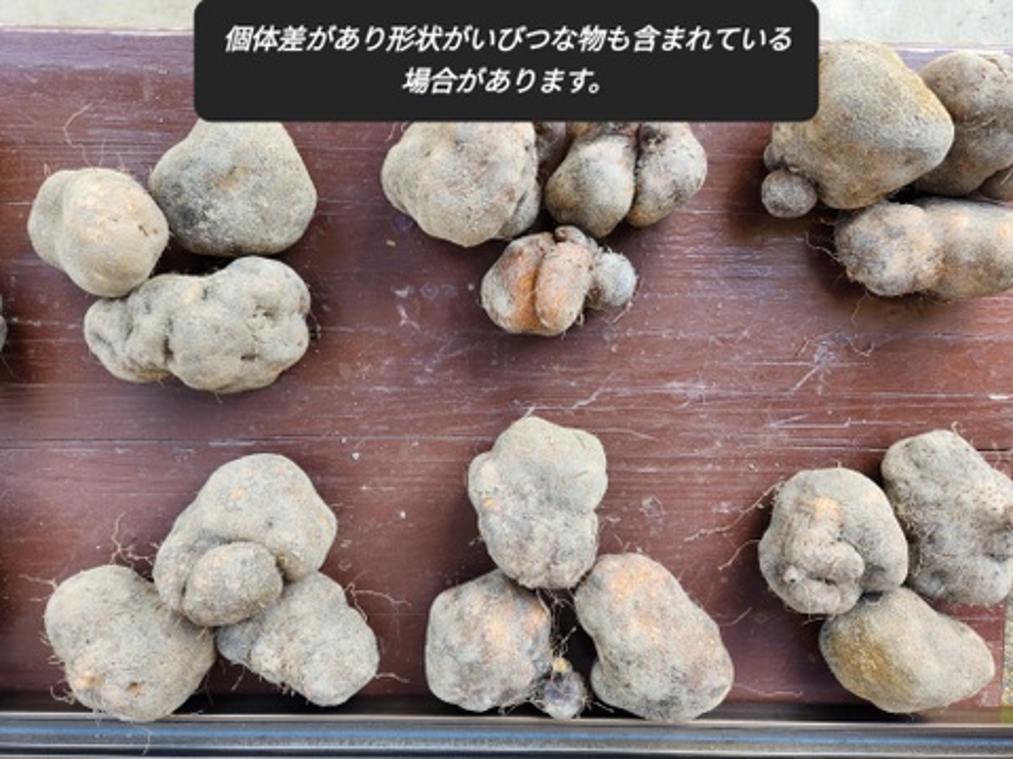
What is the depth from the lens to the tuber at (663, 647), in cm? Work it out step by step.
Opposite edges: (648, 556), (648, 719)
Physical span across the line of sight ≈ 10.9 cm
Span in pixels = 719 - 556 = 163 px
Focal length ≈ 670 px
Distance from the camera = focal length · physical span / span in pixels = 670 · 10.9 / 163 = 44.8 cm
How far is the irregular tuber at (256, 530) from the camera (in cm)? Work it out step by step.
Opposite edges: (159, 595), (315, 486)
Physical span across the line of sight ≈ 12.3 cm
Span in pixels = √((315 - 159)² + (595 - 486)²) = 190 px
Distance from the camera = focal length · physical span / span in pixels = 670 · 12.3 / 190 = 43.4 cm
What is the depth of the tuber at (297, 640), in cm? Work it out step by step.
Opposite edges: (225, 658), (341, 586)
Physical span across the line of sight ≈ 9.0 cm
Span in pixels = √((341 - 225)² + (658 - 586)²) = 137 px
Distance from the camera = focal length · physical span / span in pixels = 670 · 9.0 / 137 = 44.0 cm
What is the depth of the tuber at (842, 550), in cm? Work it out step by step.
Opposite edges: (757, 546), (908, 546)
Physical span across the line of sight ≈ 9.7 cm
Span in pixels = 908 - 757 = 151 px
Distance from the camera = focal length · physical span / span in pixels = 670 · 9.7 / 151 = 43.0 cm
